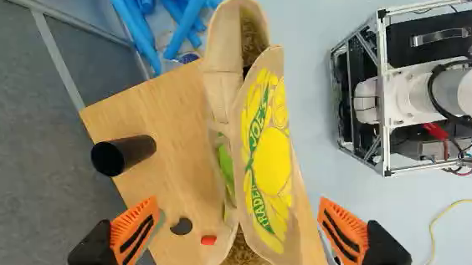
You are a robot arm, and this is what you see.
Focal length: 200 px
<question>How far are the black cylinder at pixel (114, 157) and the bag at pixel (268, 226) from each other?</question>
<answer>Around 44.1 cm.</answer>
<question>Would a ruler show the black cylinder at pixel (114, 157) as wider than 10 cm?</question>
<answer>no</answer>
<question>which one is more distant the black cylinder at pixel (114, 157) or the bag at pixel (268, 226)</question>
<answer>The black cylinder, by depth.</answer>
